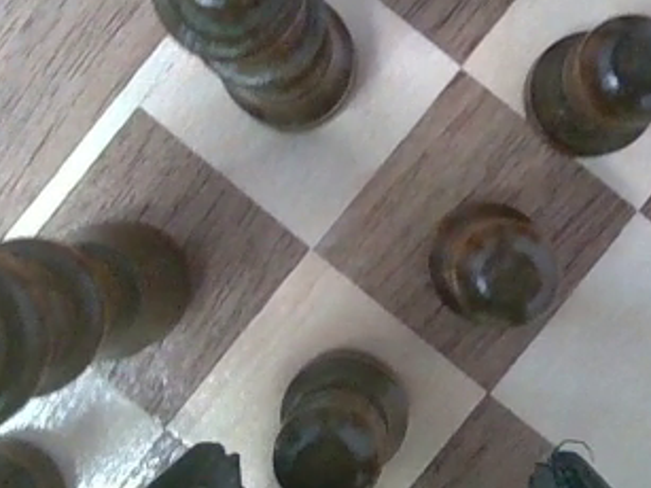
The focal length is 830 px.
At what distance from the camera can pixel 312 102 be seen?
0.098m

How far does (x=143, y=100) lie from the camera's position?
111mm

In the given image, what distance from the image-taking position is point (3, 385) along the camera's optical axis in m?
0.065

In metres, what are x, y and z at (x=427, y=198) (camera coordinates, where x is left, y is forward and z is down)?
(-0.013, 0.108, -0.006)

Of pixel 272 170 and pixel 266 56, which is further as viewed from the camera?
pixel 272 170

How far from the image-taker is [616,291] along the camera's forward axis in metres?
0.106

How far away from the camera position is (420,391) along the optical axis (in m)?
0.109

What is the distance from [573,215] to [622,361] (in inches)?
0.79

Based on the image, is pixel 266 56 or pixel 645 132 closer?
pixel 266 56

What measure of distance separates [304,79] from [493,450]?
54 millimetres

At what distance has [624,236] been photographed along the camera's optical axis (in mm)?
105

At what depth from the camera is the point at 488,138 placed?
10.7cm

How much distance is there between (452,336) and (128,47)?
0.057 metres

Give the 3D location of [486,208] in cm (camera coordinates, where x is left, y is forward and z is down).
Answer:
(-2.0, 10.0, -0.4)

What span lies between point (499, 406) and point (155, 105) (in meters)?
0.060

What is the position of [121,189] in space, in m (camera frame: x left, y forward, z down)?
(0.027, 0.112, -0.007)

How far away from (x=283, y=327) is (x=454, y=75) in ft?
0.131

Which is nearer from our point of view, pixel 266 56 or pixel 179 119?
pixel 266 56

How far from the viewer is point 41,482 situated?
0.359 ft

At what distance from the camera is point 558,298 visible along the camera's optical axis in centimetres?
10.7

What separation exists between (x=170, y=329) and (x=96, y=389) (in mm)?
13
